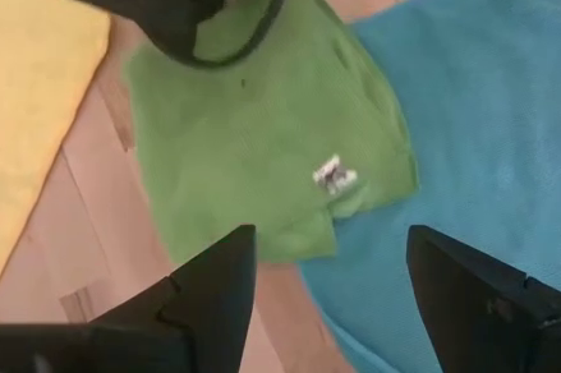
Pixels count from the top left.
Question: teleop check: sideways distance from claw to the teal towel at (x=522, y=128) in centimetres?
Answer: right by 15.2 centimetres

Question: how far in front of the tool tip is the teal towel at (x=522, y=128), along the approach
(Unit: centimetres)
Answer: 19.1 centimetres

